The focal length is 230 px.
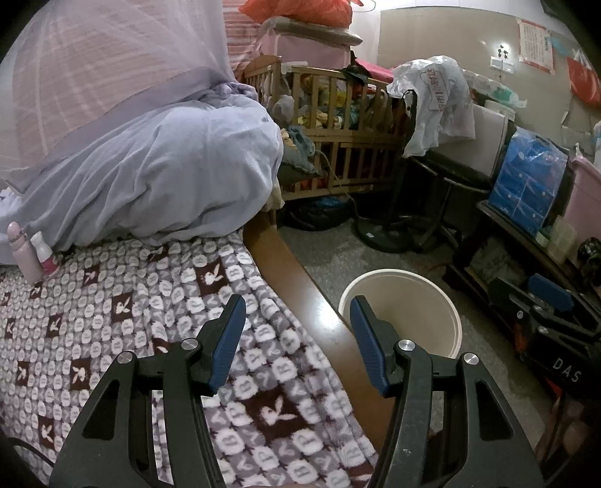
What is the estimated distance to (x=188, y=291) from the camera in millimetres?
309

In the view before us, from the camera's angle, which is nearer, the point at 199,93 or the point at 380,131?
the point at 199,93

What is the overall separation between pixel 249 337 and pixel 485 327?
3.462 feet

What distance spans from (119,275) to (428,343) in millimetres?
686

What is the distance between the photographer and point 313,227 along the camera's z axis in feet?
3.970

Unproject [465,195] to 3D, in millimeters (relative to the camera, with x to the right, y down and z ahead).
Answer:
(946, -279, 1026)

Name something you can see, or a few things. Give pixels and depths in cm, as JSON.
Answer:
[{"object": "patterned blanket", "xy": [113, 319], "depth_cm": 26.9}]

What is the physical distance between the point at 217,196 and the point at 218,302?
17.0cm

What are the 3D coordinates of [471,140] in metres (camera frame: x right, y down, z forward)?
(0.834, -0.502, 0.789)

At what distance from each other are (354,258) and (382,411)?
0.928 metres

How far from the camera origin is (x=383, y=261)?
108.3 cm

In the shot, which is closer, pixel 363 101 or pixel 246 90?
pixel 246 90

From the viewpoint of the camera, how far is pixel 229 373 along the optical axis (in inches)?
8.71

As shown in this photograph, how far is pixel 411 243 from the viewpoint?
1157 millimetres

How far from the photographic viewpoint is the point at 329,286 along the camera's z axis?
94.4 cm

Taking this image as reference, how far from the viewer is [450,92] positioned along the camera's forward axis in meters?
0.630

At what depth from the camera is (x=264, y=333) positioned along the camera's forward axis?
26.3 cm

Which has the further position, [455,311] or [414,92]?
[414,92]
